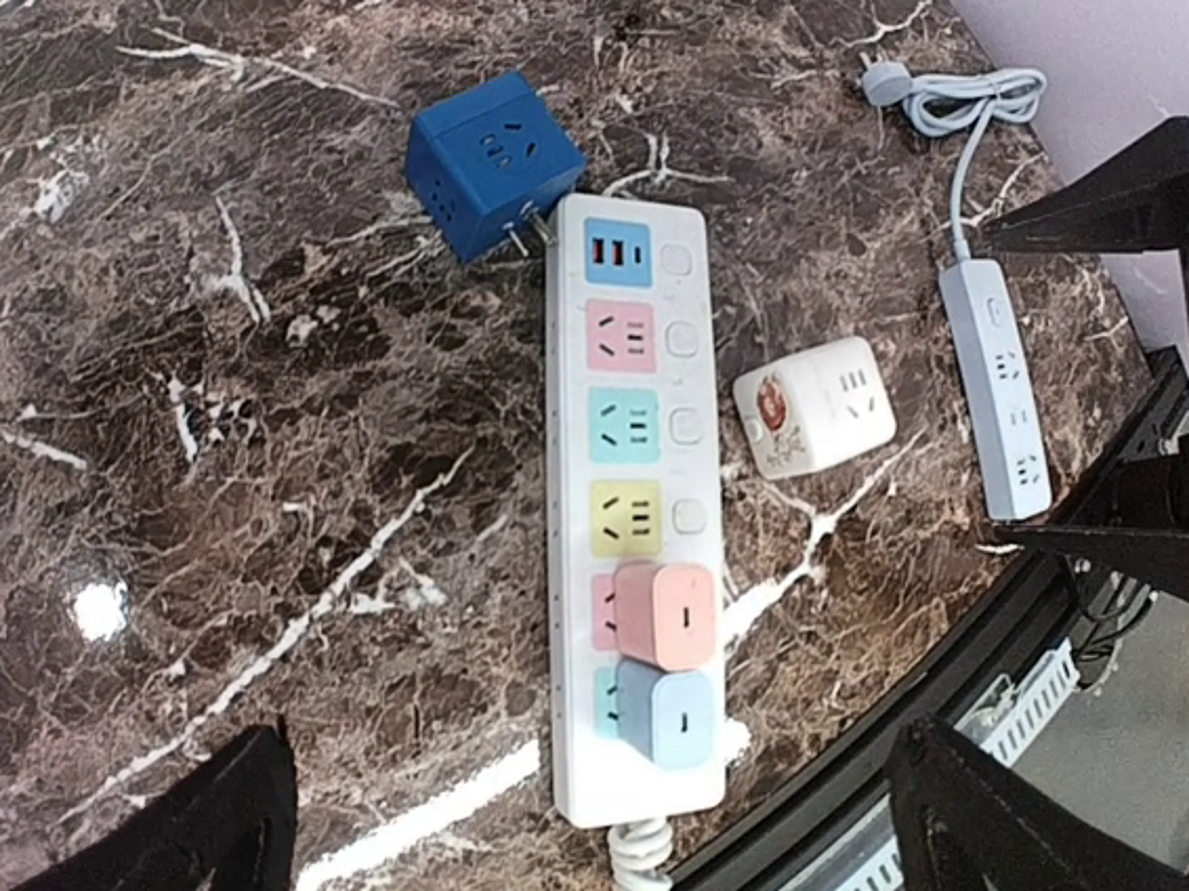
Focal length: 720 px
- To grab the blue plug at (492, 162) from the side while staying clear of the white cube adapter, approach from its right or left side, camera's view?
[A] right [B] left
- B
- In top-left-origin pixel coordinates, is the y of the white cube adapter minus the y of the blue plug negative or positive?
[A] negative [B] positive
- B
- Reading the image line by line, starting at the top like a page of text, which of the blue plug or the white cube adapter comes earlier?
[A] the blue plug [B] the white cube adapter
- A
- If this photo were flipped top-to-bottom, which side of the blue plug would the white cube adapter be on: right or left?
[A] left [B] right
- B
